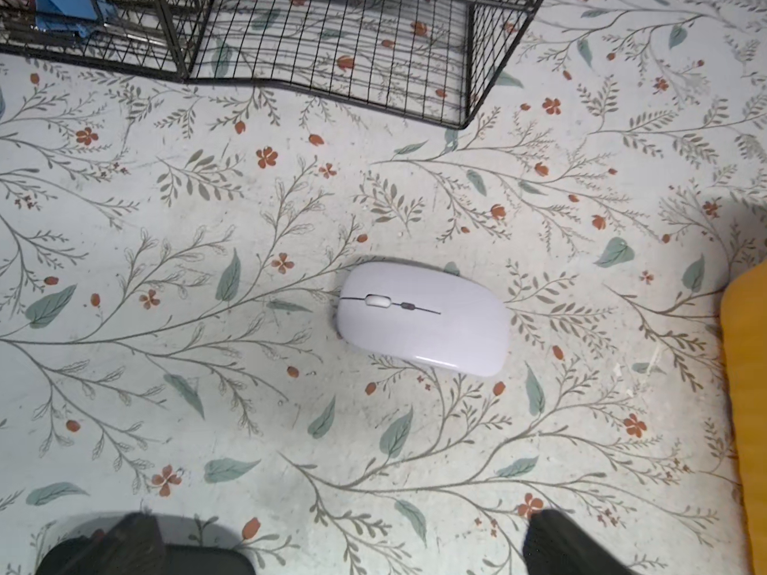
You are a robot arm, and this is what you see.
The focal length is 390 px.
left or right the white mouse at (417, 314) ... right
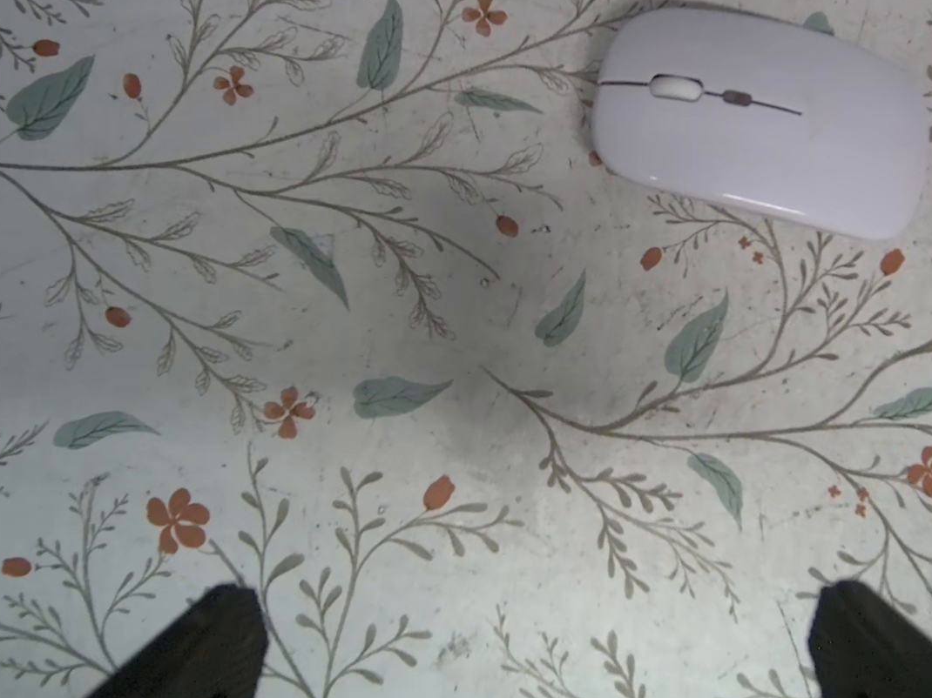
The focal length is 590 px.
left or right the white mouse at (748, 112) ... right
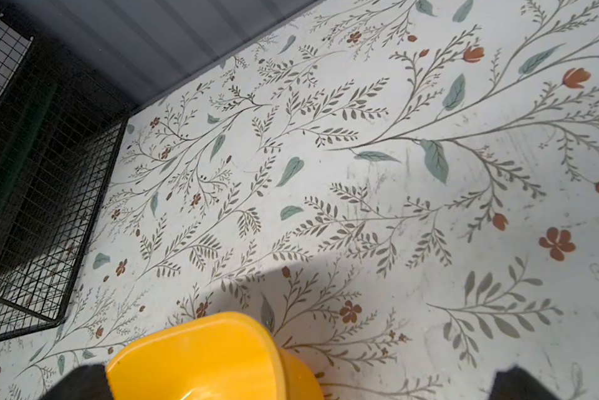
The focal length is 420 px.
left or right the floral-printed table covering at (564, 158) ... right
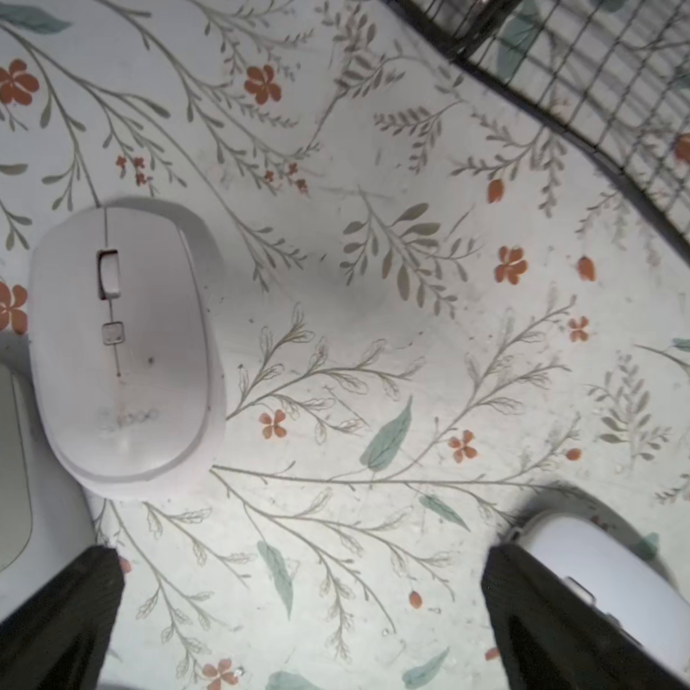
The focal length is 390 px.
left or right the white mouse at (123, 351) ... left
